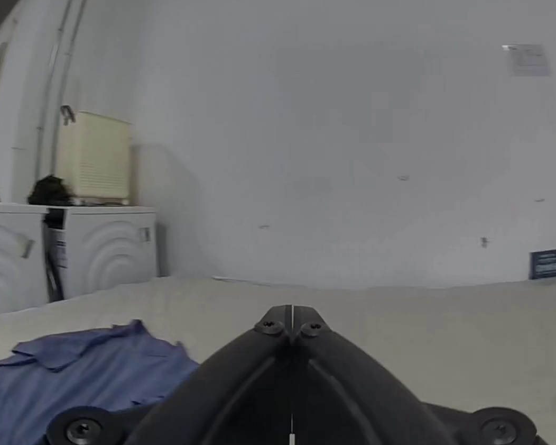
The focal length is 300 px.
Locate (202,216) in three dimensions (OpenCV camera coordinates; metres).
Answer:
(-0.406, -0.025, 1.582)

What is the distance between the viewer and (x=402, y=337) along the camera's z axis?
2.266 feet

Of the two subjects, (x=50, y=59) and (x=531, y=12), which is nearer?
(x=531, y=12)

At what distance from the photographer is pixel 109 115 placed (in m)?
1.895

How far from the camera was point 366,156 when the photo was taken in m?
1.236

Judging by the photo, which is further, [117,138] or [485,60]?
[117,138]

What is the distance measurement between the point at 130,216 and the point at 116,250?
183 mm

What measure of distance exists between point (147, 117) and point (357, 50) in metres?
1.332

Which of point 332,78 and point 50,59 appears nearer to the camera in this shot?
point 332,78

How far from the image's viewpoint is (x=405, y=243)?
3.903 feet

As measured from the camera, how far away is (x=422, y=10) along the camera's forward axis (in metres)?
1.074

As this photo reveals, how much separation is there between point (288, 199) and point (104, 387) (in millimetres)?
1082

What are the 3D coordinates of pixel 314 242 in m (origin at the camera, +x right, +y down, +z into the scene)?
(0.164, 0.092, 1.344)

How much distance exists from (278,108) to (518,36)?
1258 millimetres

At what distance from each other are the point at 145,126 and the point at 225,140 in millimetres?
660

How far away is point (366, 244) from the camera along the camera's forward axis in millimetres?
1252

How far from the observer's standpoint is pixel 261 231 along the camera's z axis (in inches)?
56.92

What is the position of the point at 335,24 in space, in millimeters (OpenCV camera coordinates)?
(283, -967, 1242)

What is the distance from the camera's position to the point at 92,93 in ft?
6.214

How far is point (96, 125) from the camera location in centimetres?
136.6

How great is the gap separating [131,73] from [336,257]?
1837 millimetres
